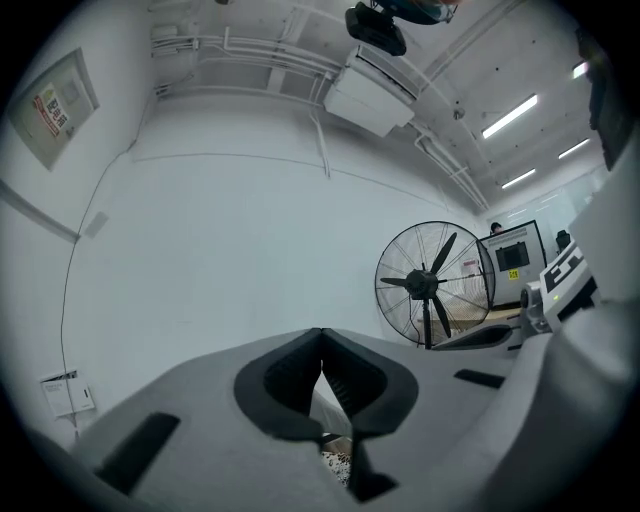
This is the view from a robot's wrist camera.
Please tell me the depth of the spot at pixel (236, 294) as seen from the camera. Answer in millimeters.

It's 756 millimeters away.

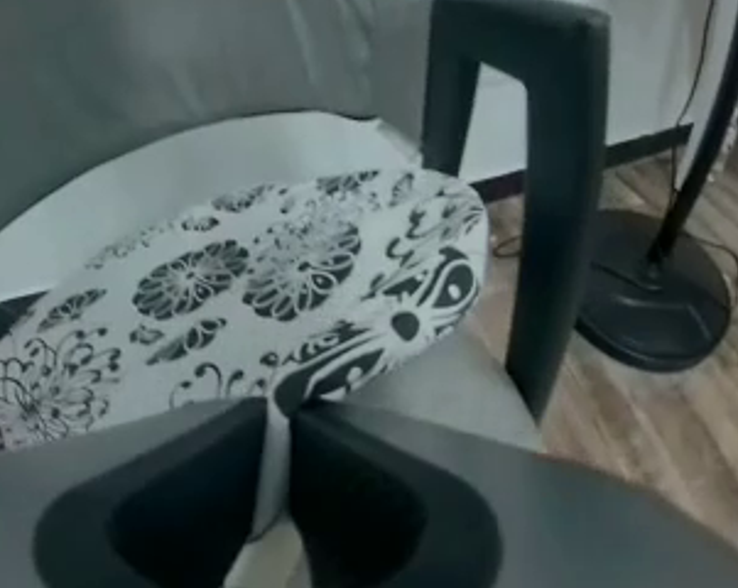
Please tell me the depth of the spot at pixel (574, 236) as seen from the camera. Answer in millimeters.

It's 150 millimeters away.

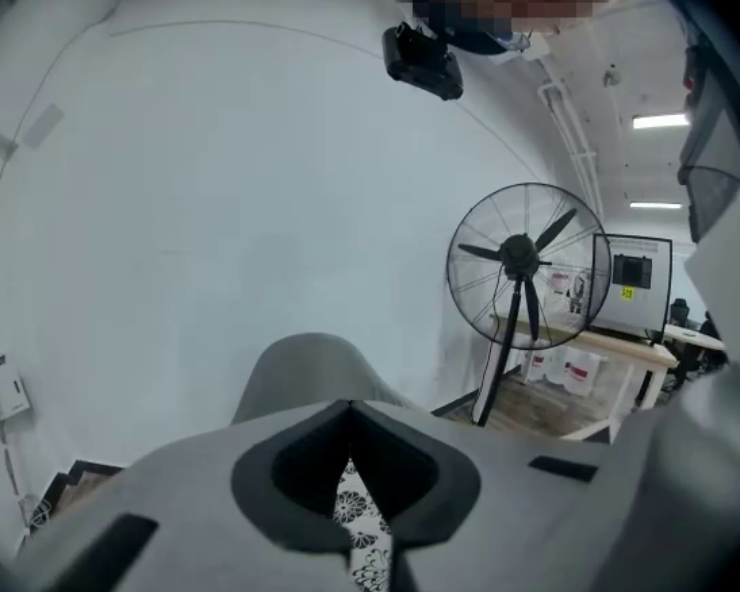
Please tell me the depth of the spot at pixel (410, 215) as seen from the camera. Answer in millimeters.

It's 951 millimeters away.

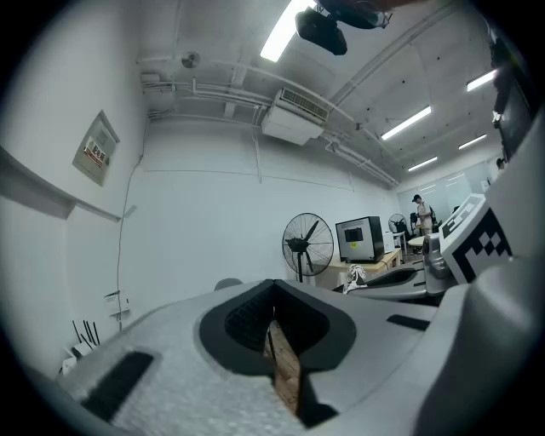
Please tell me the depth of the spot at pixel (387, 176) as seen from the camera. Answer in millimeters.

It's 3542 millimeters away.

